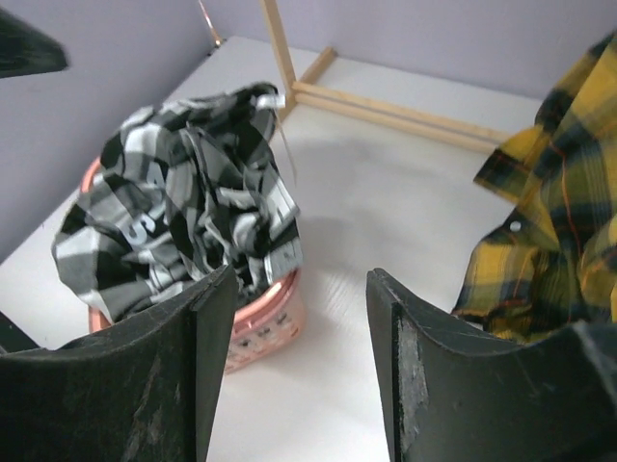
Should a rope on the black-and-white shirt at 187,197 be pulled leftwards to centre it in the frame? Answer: No.
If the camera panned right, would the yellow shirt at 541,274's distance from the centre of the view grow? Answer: No.
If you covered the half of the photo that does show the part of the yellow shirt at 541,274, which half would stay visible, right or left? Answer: Left.
